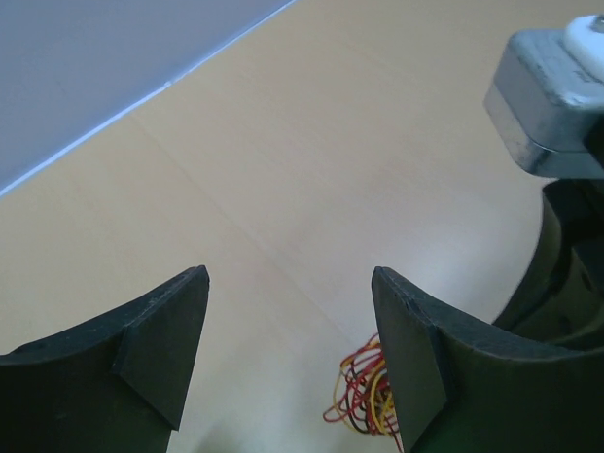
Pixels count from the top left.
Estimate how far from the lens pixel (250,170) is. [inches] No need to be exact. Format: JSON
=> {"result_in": 16}
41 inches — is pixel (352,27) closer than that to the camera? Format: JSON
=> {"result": true}
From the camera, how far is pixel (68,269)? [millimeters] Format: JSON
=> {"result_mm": 384}
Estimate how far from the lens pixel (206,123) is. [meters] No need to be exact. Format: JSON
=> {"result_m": 0.46}
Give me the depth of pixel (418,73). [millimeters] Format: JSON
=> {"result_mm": 458}
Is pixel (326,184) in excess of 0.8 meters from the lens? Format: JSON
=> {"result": false}
